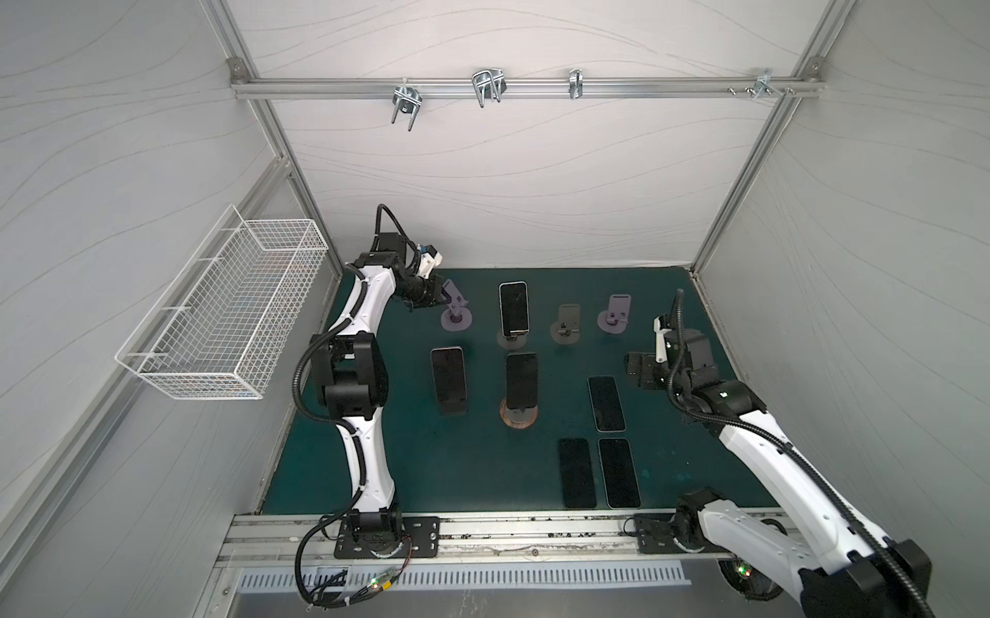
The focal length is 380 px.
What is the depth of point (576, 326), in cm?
103.7
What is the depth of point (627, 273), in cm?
126.6
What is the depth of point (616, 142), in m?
0.96
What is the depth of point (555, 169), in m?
1.01
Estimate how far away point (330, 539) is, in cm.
74.0
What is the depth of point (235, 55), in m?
0.78
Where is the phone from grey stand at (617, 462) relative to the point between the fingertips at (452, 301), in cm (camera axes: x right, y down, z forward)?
38.4, 36.1, -10.9
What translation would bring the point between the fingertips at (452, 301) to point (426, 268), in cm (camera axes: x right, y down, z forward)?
-5.3, -7.8, -6.1
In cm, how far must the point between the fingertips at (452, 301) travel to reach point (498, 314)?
12.7
